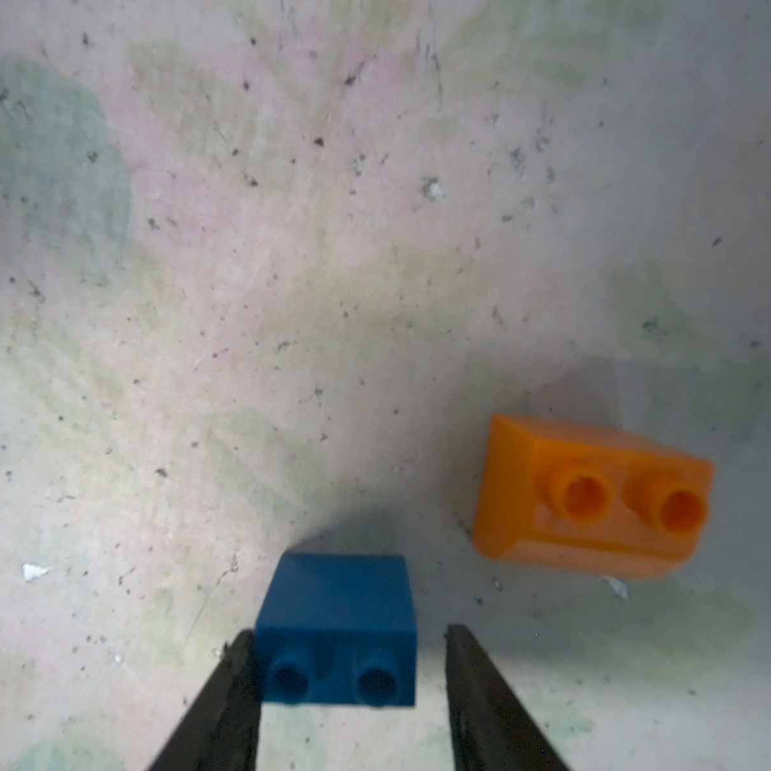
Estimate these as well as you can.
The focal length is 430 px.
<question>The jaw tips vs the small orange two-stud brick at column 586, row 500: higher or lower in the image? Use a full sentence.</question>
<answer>In the image, the jaw tips appear lower than the small orange two-stud brick at column 586, row 500.</answer>
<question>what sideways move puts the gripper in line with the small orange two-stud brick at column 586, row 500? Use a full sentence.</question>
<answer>The lateral offset of the small orange two-stud brick at column 586, row 500 from the gripper fingertips is 43 mm right.</answer>
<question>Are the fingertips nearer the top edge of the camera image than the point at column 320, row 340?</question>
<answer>Nope.</answer>
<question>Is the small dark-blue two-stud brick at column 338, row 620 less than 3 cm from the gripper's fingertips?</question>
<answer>Yep</answer>
